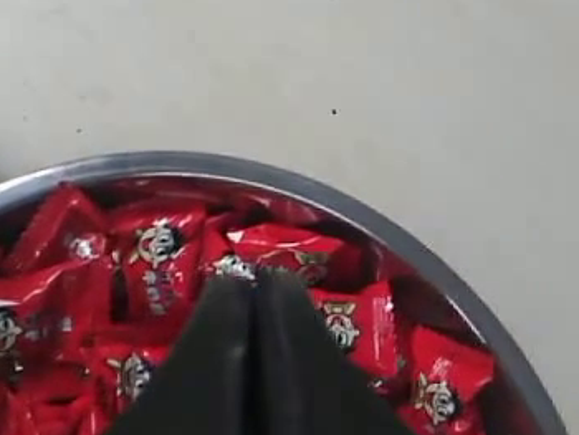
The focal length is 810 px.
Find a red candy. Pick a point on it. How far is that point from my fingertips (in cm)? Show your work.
Where the fingertips would meet: at (254, 330), depth ≈ 12.0 cm
Red candy: at (156, 232), depth ≈ 22.7 cm
Forward = object depth − fingertip depth = 22.7 − 12.0 = 10.7 cm
Right of the fingertips ≈ -2.8 cm
Down from the fingertips ≈ 0.1 cm
Distance = √(forward² + right² + down²) = √(10.7² + (-2.8)² + 0.1²) = 11.1 cm
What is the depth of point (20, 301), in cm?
21.9
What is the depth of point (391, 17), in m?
0.320
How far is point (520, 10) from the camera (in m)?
0.331
